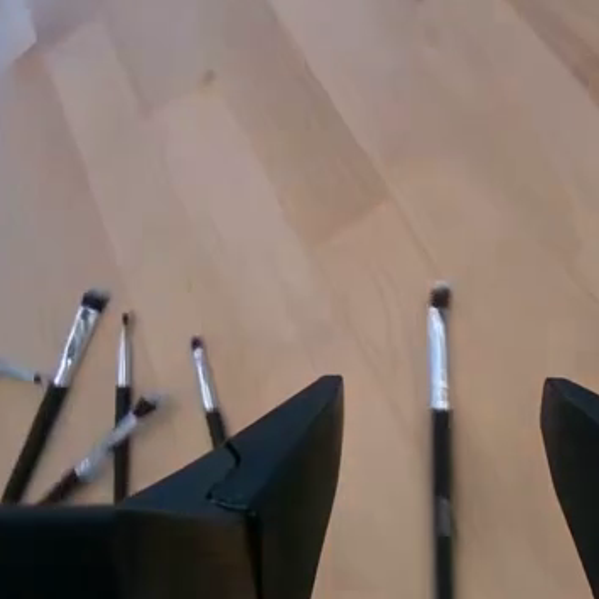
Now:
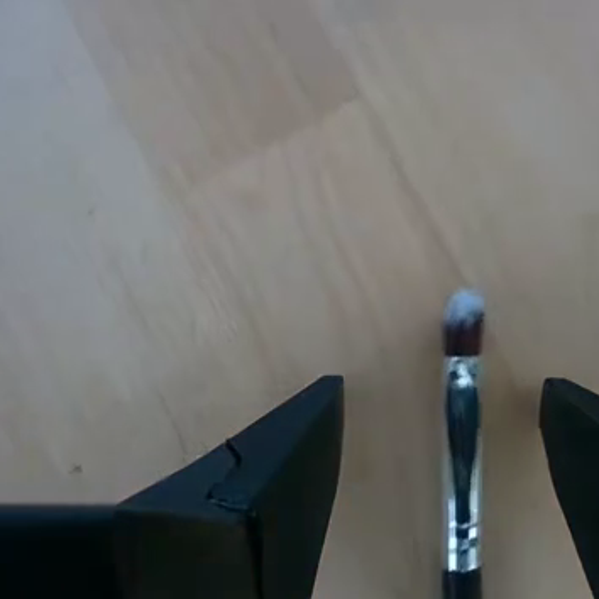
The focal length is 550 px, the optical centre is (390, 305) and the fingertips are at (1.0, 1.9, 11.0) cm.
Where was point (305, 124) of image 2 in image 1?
[364, 212]
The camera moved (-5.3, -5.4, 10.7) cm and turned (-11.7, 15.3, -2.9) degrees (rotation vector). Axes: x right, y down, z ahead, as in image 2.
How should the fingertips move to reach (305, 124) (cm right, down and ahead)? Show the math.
In image 1: (364, 212)
Lens distortion: small
With the camera's turn undone = (364, 212) rotated by (11.7, -15.3, 2.9) degrees = (213, 76)
Disparity in x = 213 - 305 = -92 px
Pixels from centre = 213 - 390 = -177 px
Depth = (focal length * move right - pixels from centre * move ahead) / disparity = (550 * (-5.3) - (-177) * 10.7) / (-92) = (-2915 - (-1893.9)) / (-92) = -1021.1 / (-92) = 11.1 cm
Right of the camera = (x - centre x) * depth / focal length = (305 - 390) * 11.1 / 550 = -1.7 cm
Down from the camera = (y - centre y) * depth / focal length = (124 - 305) * 11.1 / 550 = -3.7 cm
Offset = (right, down, depth) - fingertips = (-1.7, -3.7, 11.1) - (1.0, 1.9, 11.0) = (-2.7, -5.6, 0.1) cm
Is that point where the fingertips would close? no
